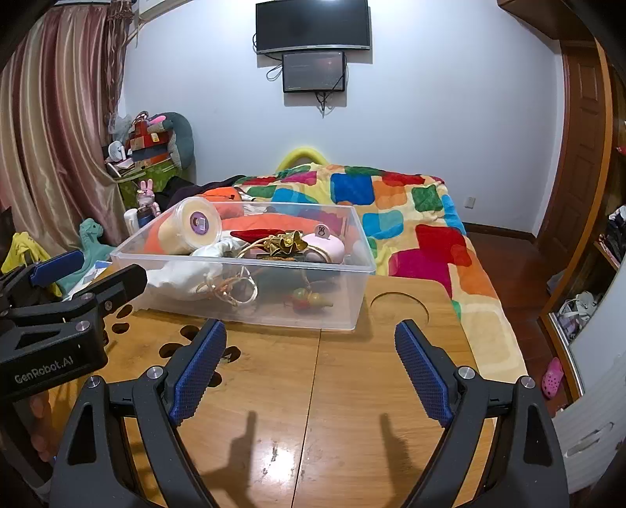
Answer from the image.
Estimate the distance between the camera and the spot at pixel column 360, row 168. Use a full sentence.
From the viewpoint of this photo, the spot at pixel column 360, row 168 is 0.849 meters away.
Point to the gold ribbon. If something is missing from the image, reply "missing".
column 284, row 240
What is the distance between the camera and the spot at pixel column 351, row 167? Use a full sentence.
From where the picture was taken, the spot at pixel column 351, row 167 is about 0.864 meters away.
